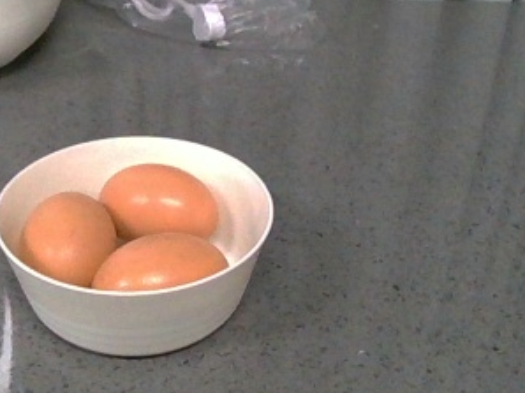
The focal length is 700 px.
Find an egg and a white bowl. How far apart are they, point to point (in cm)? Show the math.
Egg: pixel (152, 261), depth ≈ 27.3 cm
White bowl: pixel (101, 321), depth ≈ 26.7 cm
Gap across the image ≈ 2.9 cm
Depth gap = 27.3 - 26.7 = 0.6 cm
Total distance = √(gap across the image² + depth gap²) = √(2.9² + 0.6²) = 3.0 cm
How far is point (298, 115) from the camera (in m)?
0.485
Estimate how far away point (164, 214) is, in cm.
31.9
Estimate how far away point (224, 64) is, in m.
0.562
